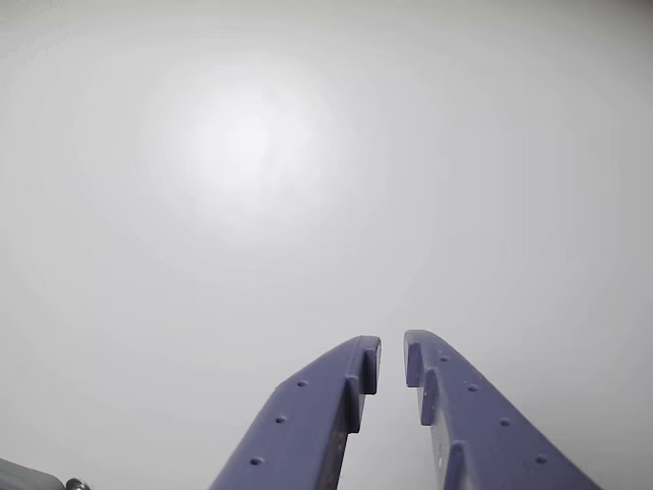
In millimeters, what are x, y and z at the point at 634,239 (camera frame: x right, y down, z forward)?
(156, -1, 295)

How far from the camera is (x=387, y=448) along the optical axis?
0.282 meters

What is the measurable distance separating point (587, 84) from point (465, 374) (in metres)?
0.257

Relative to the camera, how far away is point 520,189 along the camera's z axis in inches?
11.62

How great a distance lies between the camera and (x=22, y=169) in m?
0.289

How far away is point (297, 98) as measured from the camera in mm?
297

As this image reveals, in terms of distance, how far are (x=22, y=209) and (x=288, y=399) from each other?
28.2 centimetres

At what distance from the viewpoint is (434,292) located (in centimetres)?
29.0

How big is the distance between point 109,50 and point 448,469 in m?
0.317

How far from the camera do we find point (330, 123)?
296 millimetres

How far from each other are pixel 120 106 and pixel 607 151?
289mm

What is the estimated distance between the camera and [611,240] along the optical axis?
29.4 cm

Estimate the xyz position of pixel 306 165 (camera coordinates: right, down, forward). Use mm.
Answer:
(-32, -40, 294)

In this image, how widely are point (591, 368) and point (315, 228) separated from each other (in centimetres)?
17.3

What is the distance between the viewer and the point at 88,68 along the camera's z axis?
29.6cm

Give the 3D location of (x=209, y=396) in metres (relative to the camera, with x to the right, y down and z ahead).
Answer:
(-0.085, 0.083, 0.282)

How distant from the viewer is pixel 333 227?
11.46 inches

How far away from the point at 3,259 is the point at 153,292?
0.118 meters
